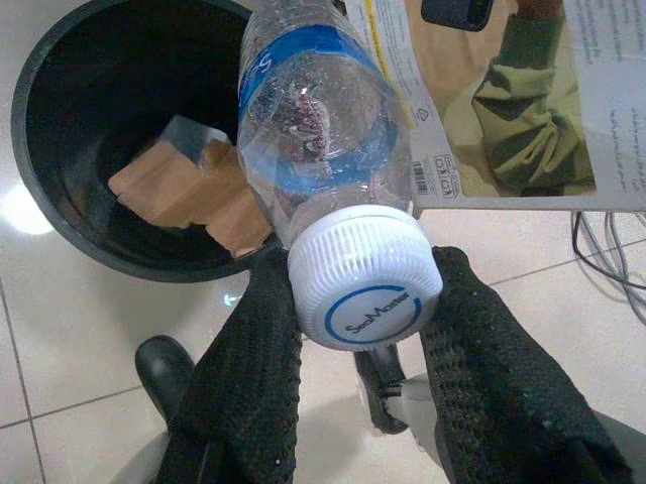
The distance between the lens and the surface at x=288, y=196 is 3.9 in.
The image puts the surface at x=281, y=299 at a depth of 2.9 in.
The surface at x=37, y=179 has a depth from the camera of 12.1 in.
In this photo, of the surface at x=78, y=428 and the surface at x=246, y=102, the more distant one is the surface at x=78, y=428.
